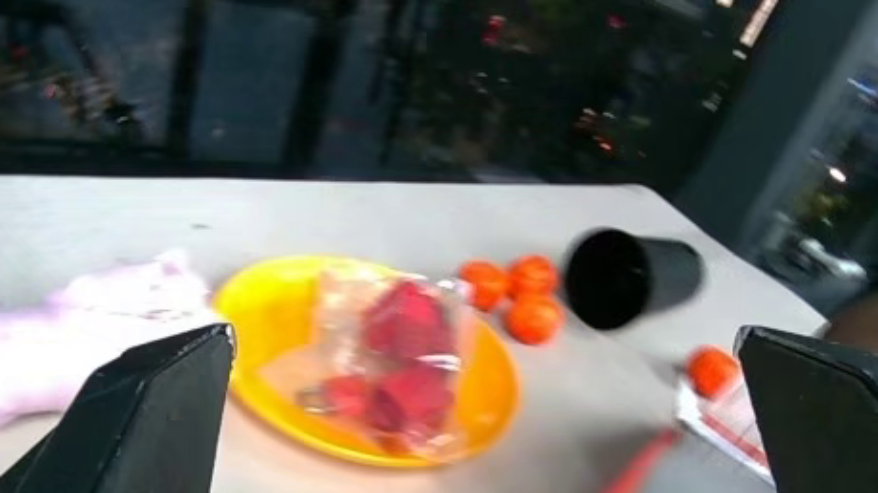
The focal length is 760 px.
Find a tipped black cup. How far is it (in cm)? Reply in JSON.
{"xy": [628, 276], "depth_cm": 62.3}
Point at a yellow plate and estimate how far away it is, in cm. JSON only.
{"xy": [259, 386], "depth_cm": 41.4}
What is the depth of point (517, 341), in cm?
55.9
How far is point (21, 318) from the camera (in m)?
0.35
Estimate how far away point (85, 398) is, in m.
0.08
